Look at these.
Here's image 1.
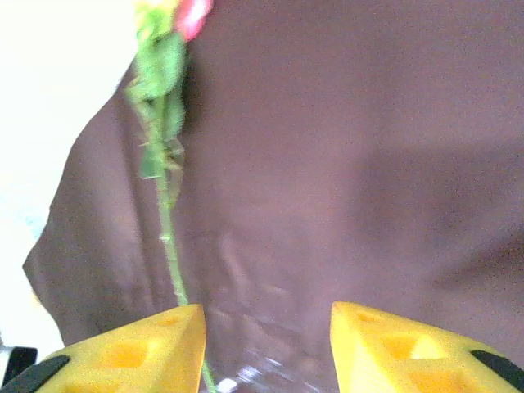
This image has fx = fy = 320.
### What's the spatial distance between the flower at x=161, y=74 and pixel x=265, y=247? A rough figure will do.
About 142 mm.

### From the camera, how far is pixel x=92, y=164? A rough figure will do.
The camera is 309 mm from pixel x=92, y=164.

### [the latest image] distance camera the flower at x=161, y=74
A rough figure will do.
Somewhere near 224 mm.

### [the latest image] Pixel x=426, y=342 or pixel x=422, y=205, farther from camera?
Pixel x=422, y=205, by depth.

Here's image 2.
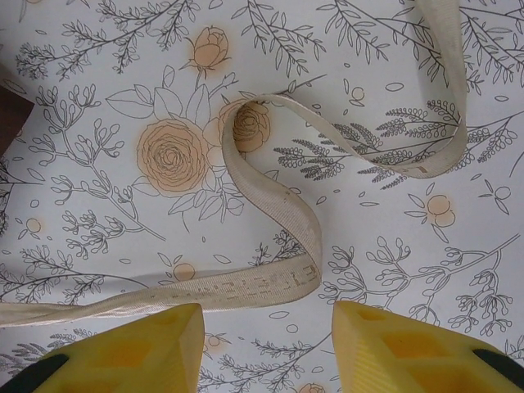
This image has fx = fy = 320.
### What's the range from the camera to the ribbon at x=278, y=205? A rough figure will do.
Estimated at 154 mm.

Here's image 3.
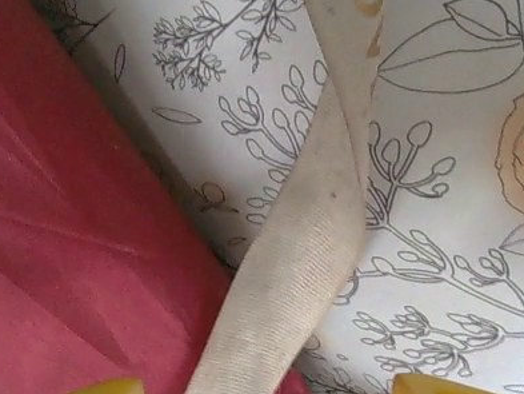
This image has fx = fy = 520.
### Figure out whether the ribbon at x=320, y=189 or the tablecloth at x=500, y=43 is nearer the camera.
The tablecloth is closest.

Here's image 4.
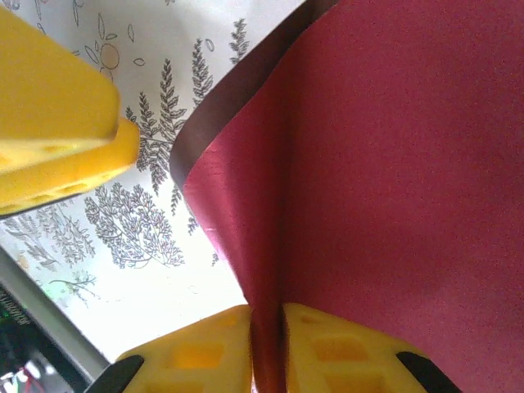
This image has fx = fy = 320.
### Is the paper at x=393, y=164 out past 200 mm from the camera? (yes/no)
no

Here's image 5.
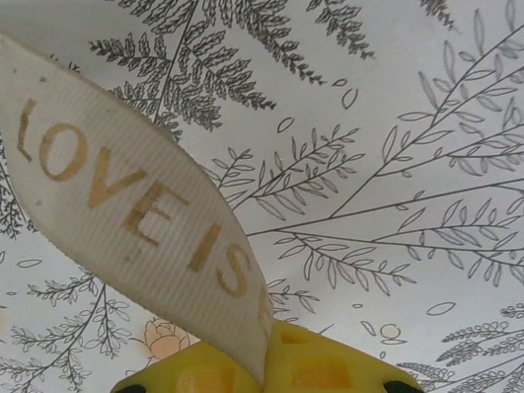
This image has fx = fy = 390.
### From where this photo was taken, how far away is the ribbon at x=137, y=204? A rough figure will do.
Roughly 64 mm from the viewpoint.

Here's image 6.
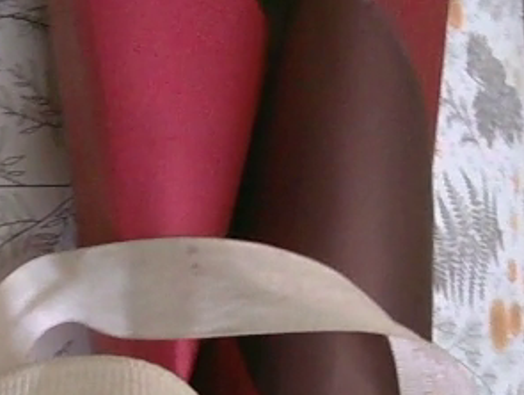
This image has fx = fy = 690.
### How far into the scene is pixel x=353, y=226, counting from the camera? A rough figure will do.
198 mm.

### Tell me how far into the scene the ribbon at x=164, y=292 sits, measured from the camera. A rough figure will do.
Roughly 167 mm from the viewpoint.

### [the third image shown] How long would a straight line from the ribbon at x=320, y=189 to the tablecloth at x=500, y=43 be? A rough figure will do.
approx 44 mm

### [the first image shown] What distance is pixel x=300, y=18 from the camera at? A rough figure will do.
Pixel x=300, y=18 sits about 183 mm away.

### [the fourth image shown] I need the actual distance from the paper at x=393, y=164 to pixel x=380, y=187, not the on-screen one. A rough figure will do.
Around 7 mm.

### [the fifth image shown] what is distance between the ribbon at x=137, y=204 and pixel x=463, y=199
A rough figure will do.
Roughly 81 mm.

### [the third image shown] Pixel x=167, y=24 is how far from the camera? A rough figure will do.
Around 115 mm.

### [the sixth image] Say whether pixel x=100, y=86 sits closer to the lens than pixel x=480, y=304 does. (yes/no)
yes

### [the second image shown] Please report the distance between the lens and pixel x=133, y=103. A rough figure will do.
163 mm.

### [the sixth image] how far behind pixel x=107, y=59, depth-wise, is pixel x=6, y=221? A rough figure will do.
Close to 36 mm.

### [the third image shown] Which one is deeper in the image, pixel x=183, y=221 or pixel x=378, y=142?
I'd go with pixel x=183, y=221.

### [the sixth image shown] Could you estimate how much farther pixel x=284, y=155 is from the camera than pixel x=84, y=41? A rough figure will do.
Around 28 mm, I think.

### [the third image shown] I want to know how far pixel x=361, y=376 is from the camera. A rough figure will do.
156 mm.

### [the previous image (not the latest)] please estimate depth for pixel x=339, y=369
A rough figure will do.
70 mm.

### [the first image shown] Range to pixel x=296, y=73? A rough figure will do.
About 190 mm.

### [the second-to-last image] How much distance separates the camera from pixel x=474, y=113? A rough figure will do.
Depth: 91 mm.

